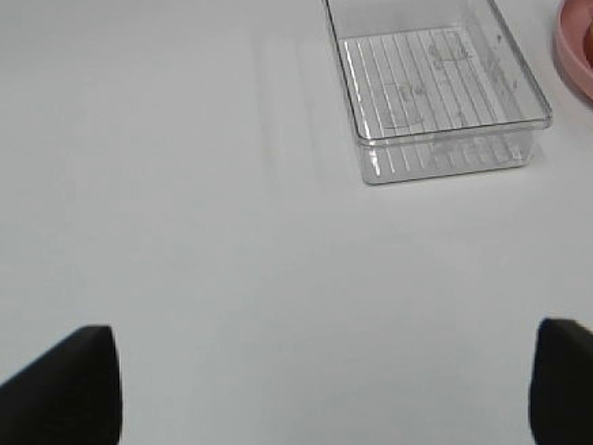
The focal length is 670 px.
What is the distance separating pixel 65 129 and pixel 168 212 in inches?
4.90

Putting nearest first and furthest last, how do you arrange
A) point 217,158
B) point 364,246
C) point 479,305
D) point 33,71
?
point 479,305
point 364,246
point 217,158
point 33,71

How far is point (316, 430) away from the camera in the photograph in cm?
36.6

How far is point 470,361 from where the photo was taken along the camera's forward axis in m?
0.384

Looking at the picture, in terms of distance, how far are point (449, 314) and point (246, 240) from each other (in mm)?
140

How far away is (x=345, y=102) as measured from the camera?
518mm

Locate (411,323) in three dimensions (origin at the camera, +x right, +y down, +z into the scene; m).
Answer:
(0.069, 0.061, 0.402)

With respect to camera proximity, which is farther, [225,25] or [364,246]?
[225,25]

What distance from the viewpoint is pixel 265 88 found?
1.780 ft

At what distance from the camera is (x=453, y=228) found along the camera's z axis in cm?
44.5

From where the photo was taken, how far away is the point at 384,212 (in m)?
0.457

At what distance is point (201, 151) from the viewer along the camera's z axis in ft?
1.646

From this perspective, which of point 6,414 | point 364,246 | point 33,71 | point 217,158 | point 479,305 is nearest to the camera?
point 6,414

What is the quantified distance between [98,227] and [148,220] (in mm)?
33

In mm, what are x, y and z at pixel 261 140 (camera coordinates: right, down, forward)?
(-27, -62, 506)

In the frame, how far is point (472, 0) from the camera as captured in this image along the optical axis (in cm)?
55.0

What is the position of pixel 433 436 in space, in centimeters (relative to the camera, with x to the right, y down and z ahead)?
(7.3, 11.3, 35.9)

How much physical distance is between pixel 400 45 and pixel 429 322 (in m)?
0.270

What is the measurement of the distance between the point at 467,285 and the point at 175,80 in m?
0.294

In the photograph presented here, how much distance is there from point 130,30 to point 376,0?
0.722 feet

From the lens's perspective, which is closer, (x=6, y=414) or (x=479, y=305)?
(x=6, y=414)

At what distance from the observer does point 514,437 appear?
35.7 centimetres

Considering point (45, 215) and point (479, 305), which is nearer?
point (479, 305)
